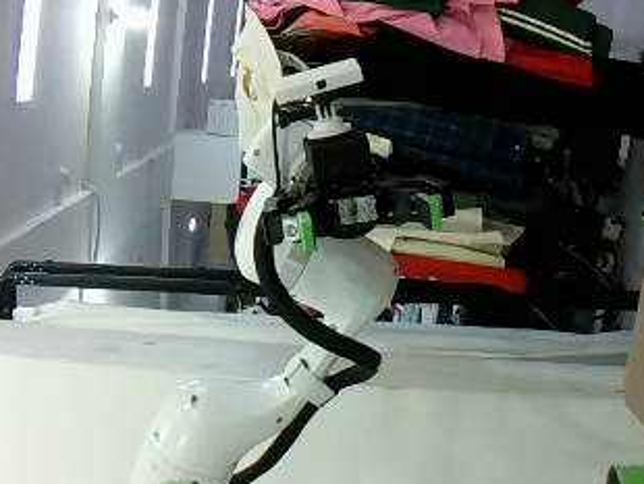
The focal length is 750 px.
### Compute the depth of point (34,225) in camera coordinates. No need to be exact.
Estimated at 3.0 meters.

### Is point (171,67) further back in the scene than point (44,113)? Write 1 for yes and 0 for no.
1

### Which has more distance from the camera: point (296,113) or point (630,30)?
The farther one is point (630,30).

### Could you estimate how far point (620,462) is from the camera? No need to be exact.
Roughly 2.0 meters.

